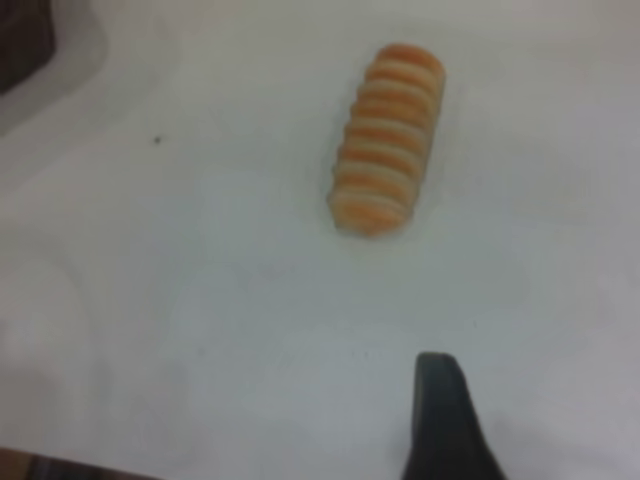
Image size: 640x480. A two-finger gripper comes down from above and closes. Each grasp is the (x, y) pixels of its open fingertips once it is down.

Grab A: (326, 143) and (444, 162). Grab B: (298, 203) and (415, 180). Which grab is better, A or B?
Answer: A

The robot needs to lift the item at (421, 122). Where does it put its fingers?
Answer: [[332, 133], [444, 156]]

